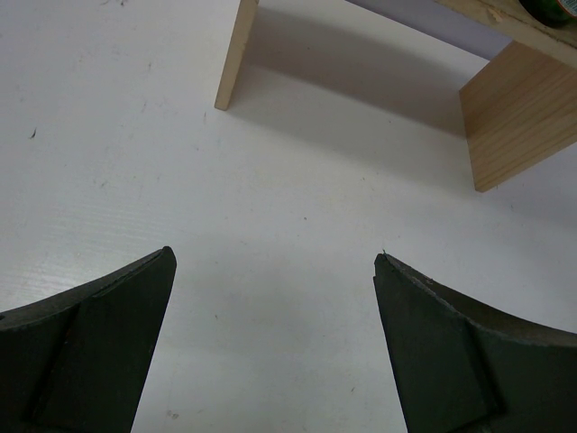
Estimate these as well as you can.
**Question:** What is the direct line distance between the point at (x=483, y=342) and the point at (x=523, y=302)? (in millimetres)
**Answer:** 481

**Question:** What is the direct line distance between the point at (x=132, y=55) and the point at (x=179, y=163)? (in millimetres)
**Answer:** 146

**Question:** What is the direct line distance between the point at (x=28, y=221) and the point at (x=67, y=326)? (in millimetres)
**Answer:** 278

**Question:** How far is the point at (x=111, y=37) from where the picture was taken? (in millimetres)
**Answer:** 395

